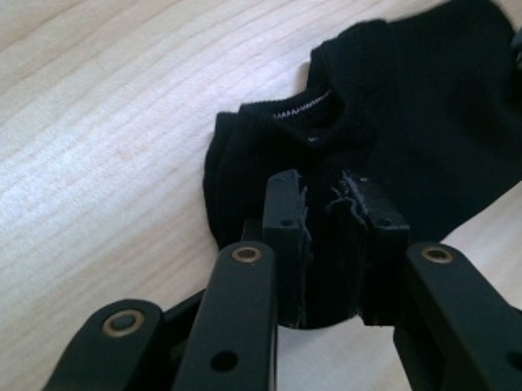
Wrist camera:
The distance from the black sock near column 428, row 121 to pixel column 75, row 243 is 0.126 meters.
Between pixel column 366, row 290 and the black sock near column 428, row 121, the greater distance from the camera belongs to the black sock near column 428, row 121.
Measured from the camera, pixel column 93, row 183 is 0.113 meters away.
